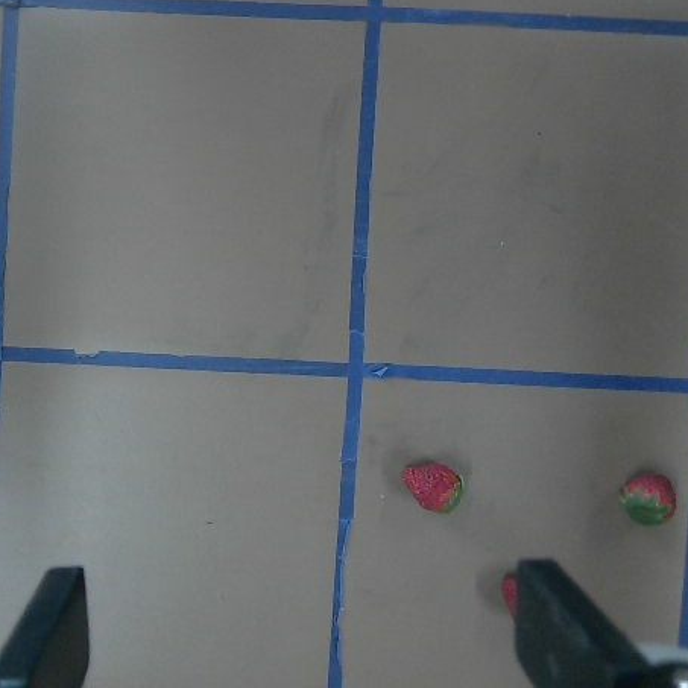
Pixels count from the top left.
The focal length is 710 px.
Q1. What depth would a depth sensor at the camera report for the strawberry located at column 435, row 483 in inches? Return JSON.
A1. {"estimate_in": 17.7}

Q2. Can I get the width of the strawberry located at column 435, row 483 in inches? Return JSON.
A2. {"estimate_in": 1.4}

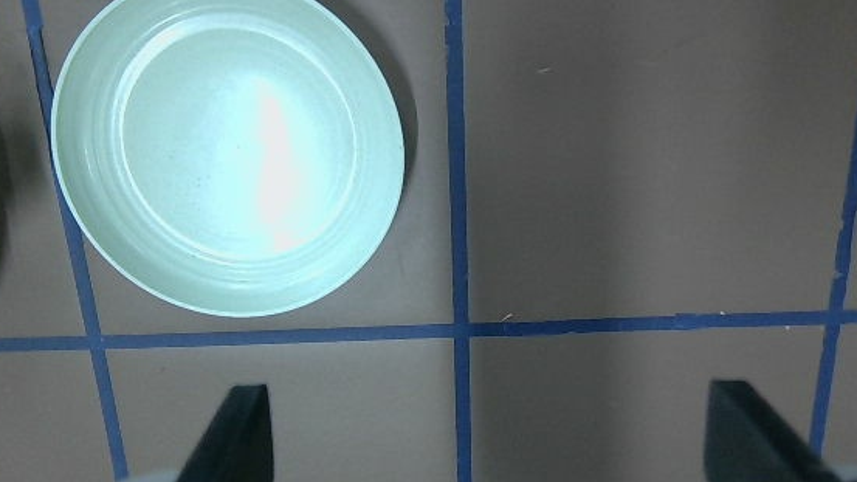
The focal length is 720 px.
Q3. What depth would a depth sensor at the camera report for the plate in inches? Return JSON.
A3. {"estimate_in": 16.8}

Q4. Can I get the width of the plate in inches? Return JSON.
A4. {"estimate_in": 7.8}

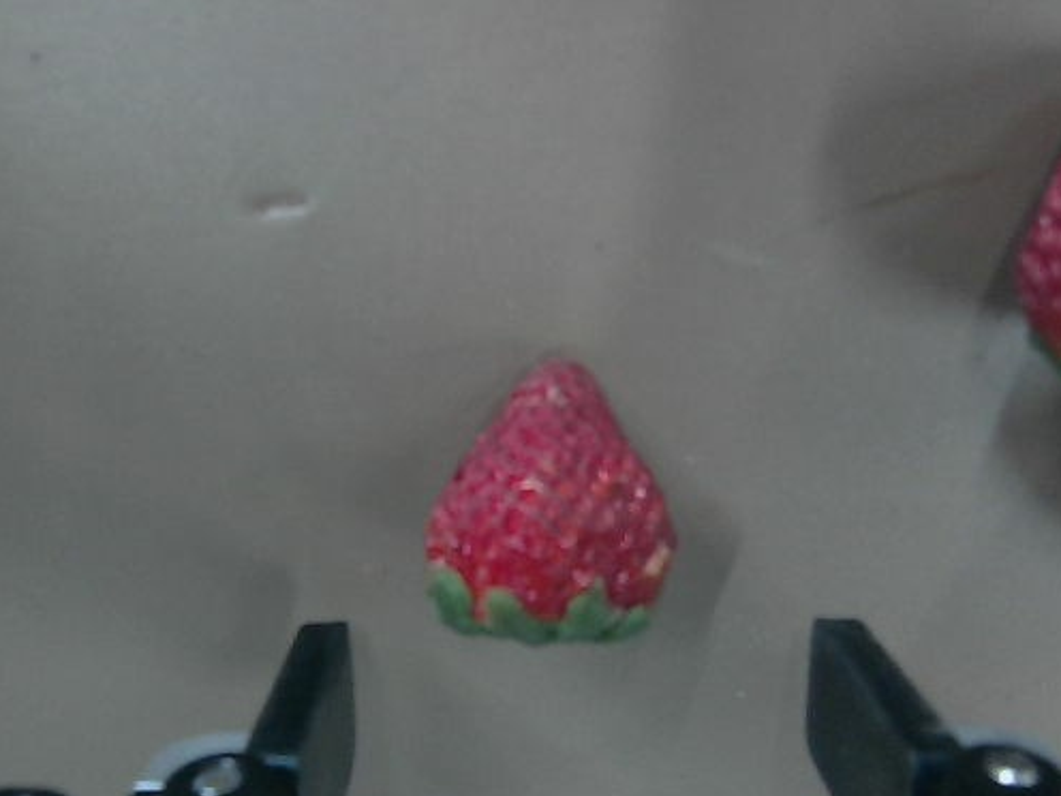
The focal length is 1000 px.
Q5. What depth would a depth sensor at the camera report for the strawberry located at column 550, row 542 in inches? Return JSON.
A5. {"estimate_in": 4.7}

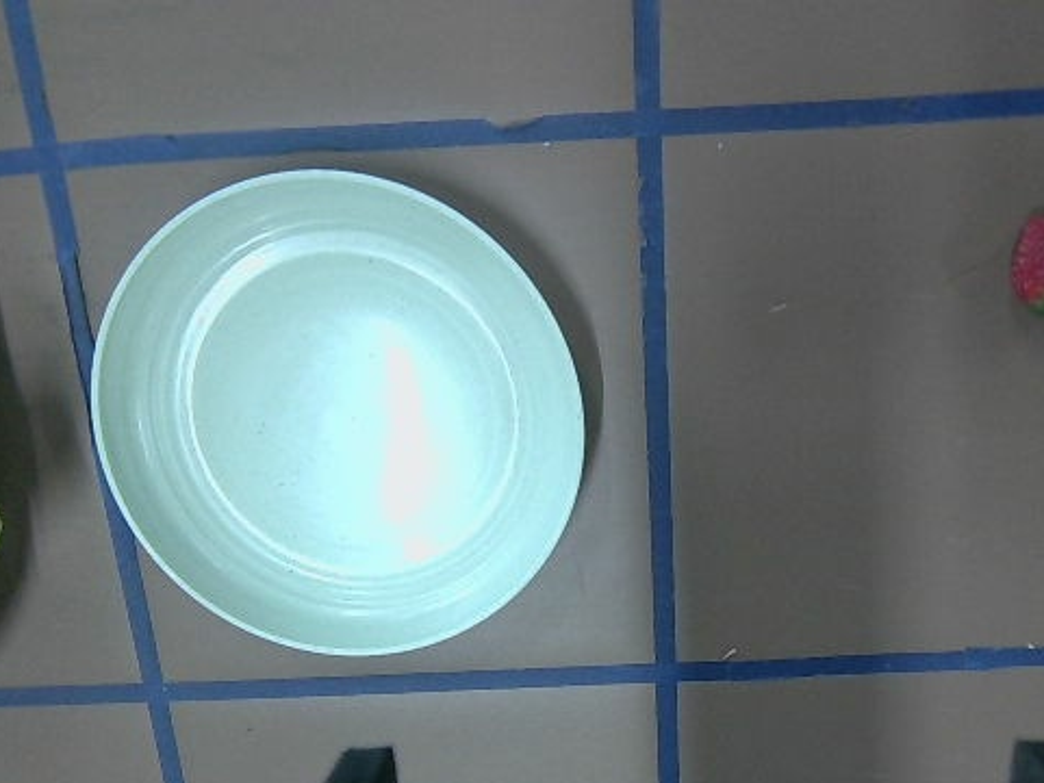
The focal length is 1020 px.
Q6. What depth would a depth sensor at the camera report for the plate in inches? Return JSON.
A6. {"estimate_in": 16.8}

